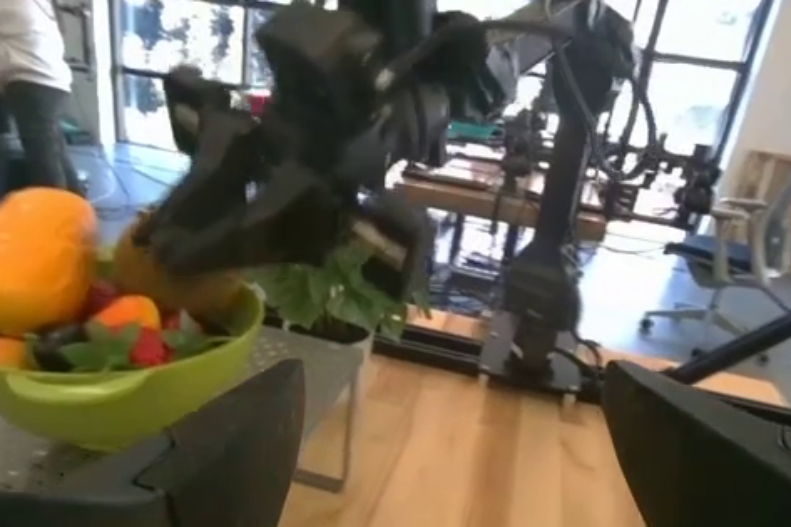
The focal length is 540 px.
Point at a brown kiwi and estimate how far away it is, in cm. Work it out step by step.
Position in the image: (201, 295)
Edge pixels: (117, 241), (224, 313)
Span in pixels = sqrt((224 - 117)^2 + (313 - 241)^2) = 129 px
Actual span ≈ 6.9 cm
Distance from the camera = focal length * actual span / span in pixels = 540 * 6.9 / 129 = 28.9 cm
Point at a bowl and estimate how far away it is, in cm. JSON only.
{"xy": [97, 410], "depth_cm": 23.1}
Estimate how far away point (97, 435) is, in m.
0.254
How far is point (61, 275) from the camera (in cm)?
26.2
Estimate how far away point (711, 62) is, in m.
3.627
